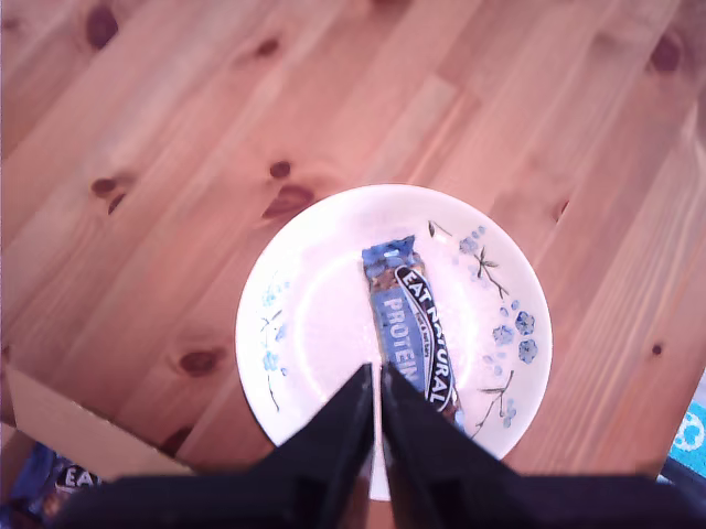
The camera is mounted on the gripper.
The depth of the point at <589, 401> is 336mm.
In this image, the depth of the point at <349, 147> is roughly 382mm.
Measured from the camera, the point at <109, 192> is 371mm away.
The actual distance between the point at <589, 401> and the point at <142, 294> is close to 315mm.
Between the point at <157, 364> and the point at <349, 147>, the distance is 209mm.
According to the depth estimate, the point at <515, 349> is 325mm from the camera.
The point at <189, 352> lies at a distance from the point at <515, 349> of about 219mm.
